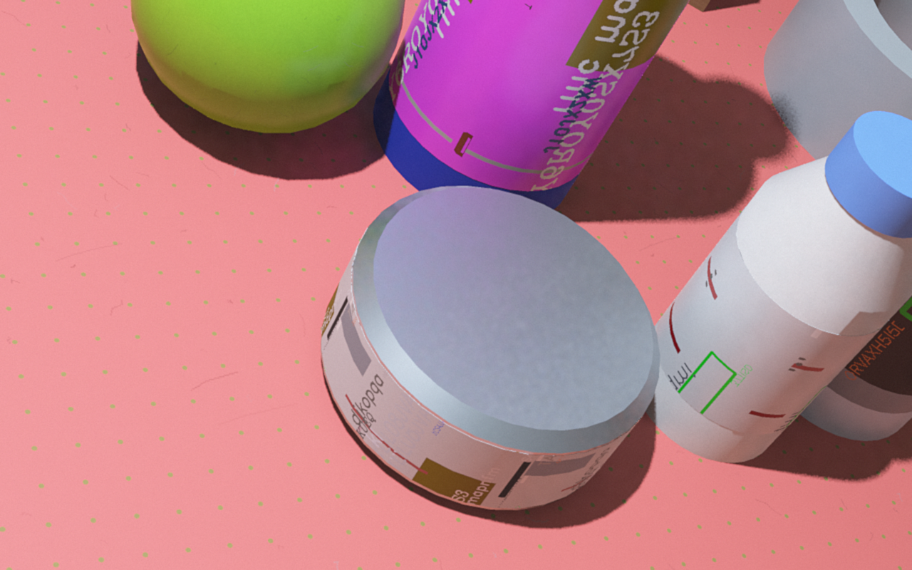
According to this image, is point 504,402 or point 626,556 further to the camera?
point 626,556

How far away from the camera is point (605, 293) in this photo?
397 millimetres

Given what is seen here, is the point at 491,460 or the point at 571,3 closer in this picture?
the point at 491,460

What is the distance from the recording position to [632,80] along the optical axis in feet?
1.381

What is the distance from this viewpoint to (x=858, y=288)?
37.1cm

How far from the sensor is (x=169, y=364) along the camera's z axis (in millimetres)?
375

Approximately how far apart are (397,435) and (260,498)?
3.6 centimetres

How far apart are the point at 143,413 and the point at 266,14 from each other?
0.348 ft

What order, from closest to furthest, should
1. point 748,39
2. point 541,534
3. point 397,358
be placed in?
1. point 397,358
2. point 541,534
3. point 748,39

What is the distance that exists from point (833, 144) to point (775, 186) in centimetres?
15.0

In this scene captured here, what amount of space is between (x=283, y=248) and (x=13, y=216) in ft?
0.235

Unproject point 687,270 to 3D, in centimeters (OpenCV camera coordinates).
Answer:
(7.2, -0.5, 46.9)

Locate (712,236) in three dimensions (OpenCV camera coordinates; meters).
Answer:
(0.082, -0.015, 0.484)

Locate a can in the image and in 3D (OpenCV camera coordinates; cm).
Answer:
[488, 348], at (0.8, 1.5, 37.0)

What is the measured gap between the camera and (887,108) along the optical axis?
0.505 m

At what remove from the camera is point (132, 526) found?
344mm

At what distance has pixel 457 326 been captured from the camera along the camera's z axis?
0.371 meters

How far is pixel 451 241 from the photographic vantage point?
0.388 meters
